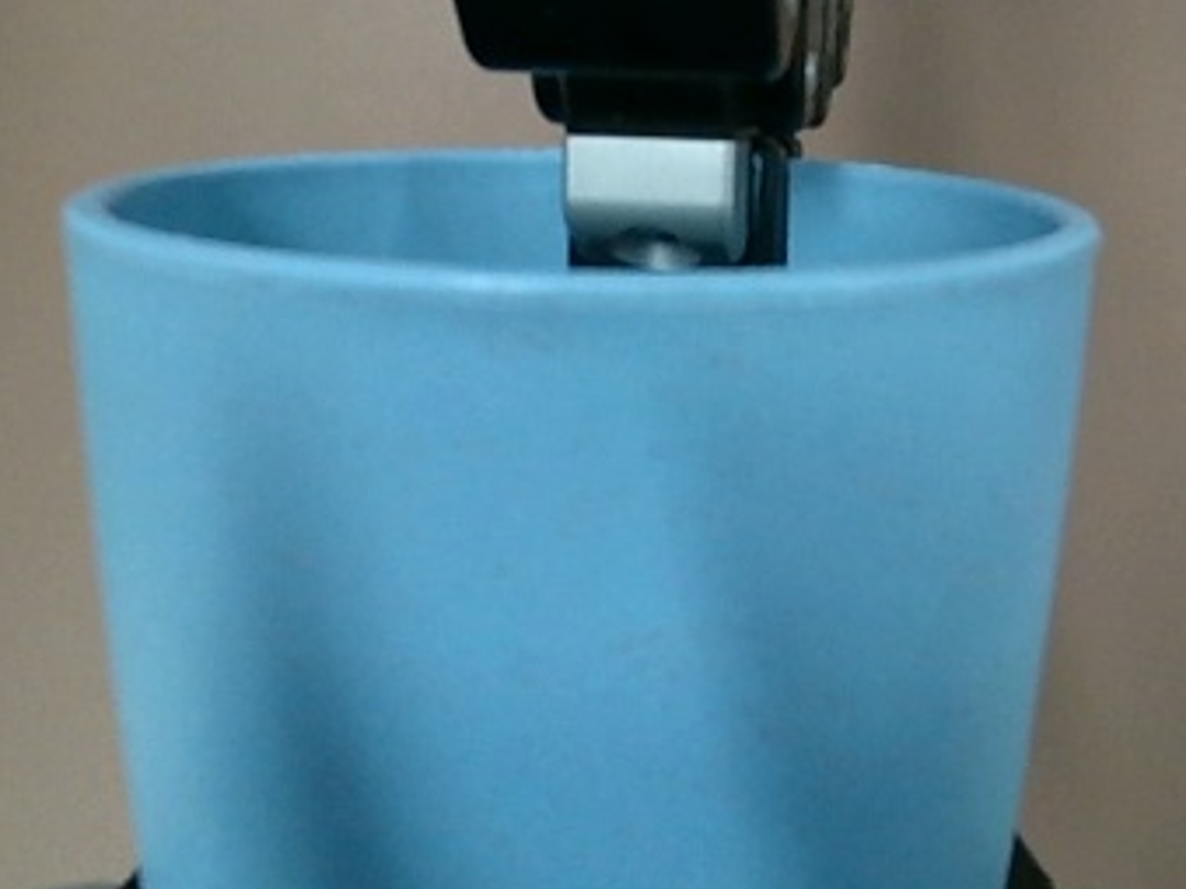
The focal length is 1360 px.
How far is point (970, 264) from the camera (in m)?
0.089
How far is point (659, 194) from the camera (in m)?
0.133
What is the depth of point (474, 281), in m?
0.078
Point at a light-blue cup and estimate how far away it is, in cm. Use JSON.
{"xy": [575, 621], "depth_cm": 8.3}
